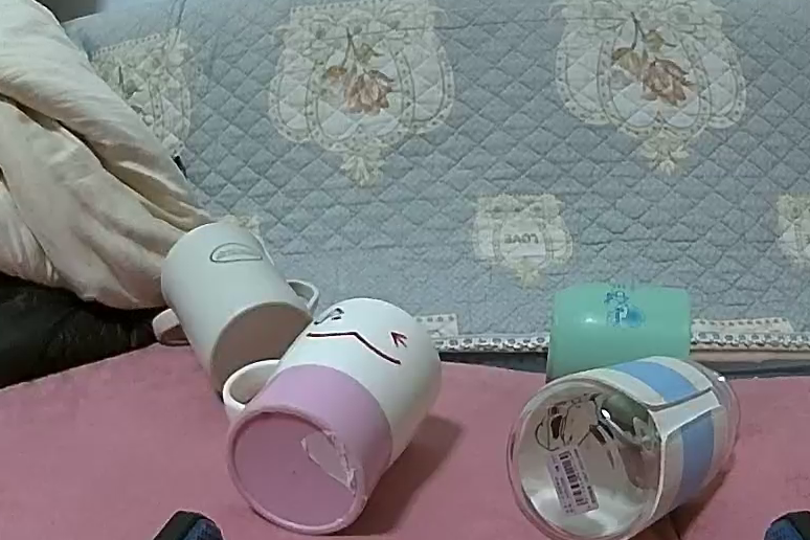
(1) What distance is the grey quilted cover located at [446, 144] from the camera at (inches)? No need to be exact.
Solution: Roughly 24 in
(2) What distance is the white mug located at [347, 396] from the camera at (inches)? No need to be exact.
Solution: Roughly 10 in
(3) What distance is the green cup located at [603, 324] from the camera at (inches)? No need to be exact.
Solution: Roughly 16 in
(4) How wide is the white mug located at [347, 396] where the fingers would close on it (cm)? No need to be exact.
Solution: Roughly 6 cm
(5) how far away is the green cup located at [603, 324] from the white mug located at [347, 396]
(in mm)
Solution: Roughly 195 mm
